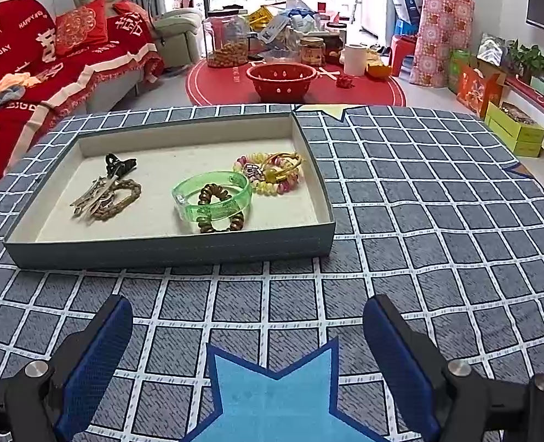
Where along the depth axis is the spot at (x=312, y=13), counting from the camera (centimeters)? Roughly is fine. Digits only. 124
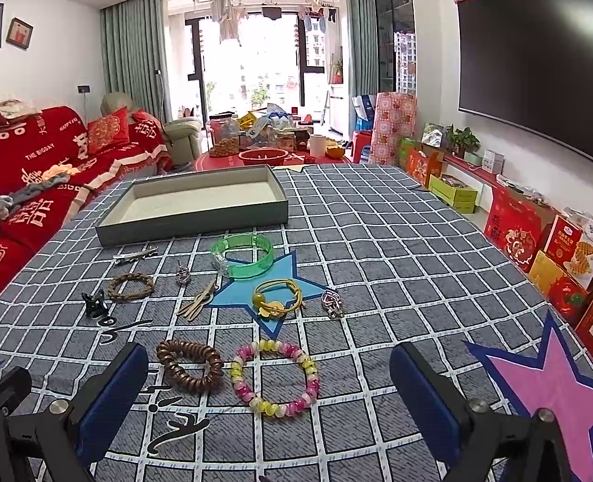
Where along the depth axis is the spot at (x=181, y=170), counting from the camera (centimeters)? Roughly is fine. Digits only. 263
